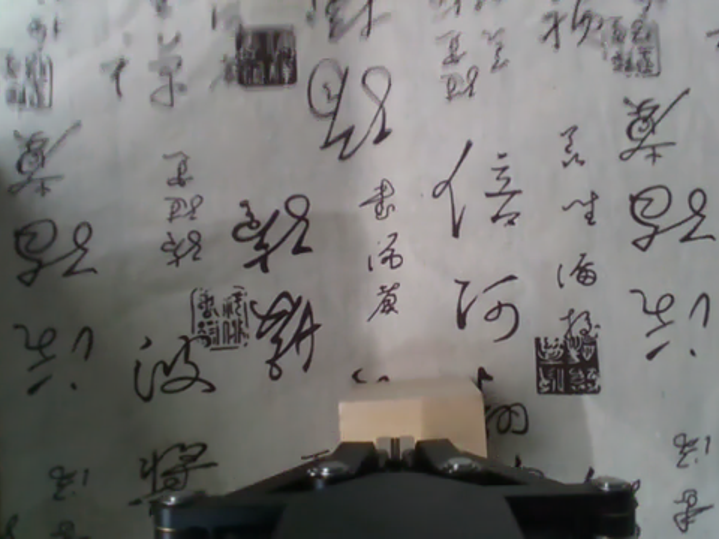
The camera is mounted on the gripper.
the block at [411, 410] observed depth: 0.275 meters
sensor-to-surface at [462, 81] distance: 0.336 meters
the surface at [376, 77] distance from lens: 0.339 meters
the surface at [667, 201] camera range: 0.327 meters
the surface at [581, 90] depth: 0.332 meters
